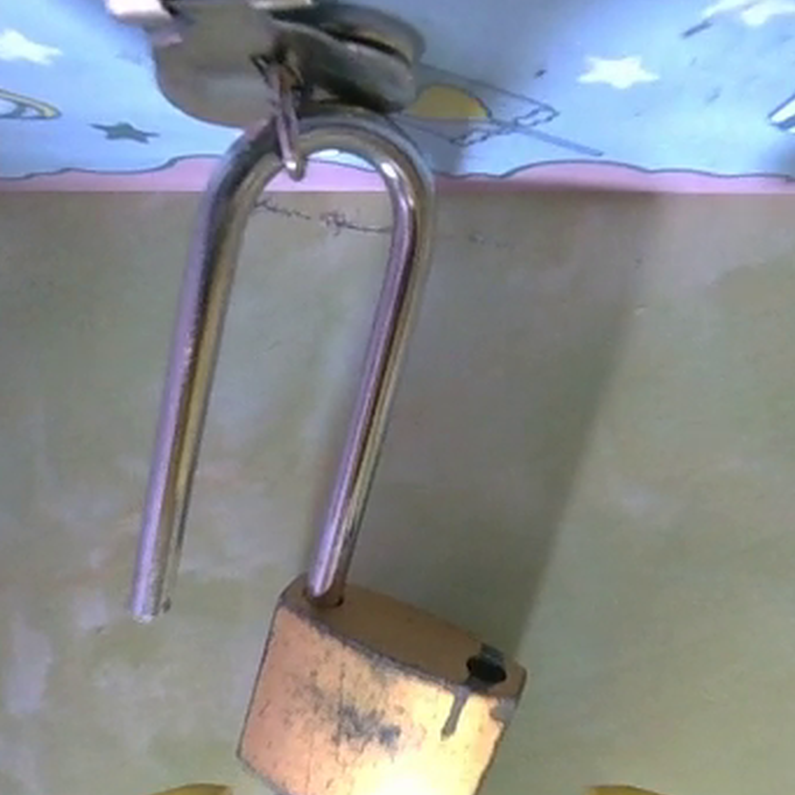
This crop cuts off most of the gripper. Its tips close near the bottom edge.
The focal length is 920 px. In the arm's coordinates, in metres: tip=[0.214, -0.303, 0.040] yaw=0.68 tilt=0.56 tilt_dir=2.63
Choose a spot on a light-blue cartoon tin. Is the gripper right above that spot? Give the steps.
Light-blue cartoon tin: pixel (698, 71)
Where the gripper would land: (422, 751)
Error right in the picture ≈ 0.028 m
Error up in the picture ≈ 0.065 m
Picture right, in the arm's axes = (cos(yaw), sin(yaw)) = (cos(0.68), sin(0.68)) = (0.778, 0.629)
Picture up, in the arm's axes = (-sin(yaw), cos(yaw)) = (-0.629, 0.778)
Move = error right × picture right + error up × picture up = 0.028 × (0.778, 0.629) + 0.065 × (-0.629, 0.778) = (-0.019, 0.068) m
New position = tip + move = (0.214, -0.303) + (-0.019, 0.068) = (0.195, -0.235) m
Length of the move = √((-0.019)² + 0.068²) = 0.071 m
Lined up (within 0.02 m)? 0.071 ≥ 0.02, so no
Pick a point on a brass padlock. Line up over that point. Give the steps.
Brass padlock: pixel (376, 719)
Where the gripper would land: (422, 751)
Error right in the picture ≈ -0.005 m
Error up in the picture ≈ 0.003 m
Picture right, in the arm's axes = (cos(yaw), sin(yaw)) = (cos(0.68), sin(0.68)) = (0.778, 0.629)
Picture up, in the arm's axes = (-sin(yaw), cos(yaw)) = (-0.629, 0.778)
Move = error right × picture right + error up × picture up = -0.005 × (0.778, 0.629) + 0.003 × (-0.629, 0.778) = (-0.006, -0.001) m
New position = tip + move = (0.214, -0.303) + (-0.006, -0.001) = (0.208, -0.304) m
Length of the move = √((-0.006)² + (-0.001)²) = 0.006 m
Lined up to begin with (within 0.02 m)? 0.006 < 0.02, so yes
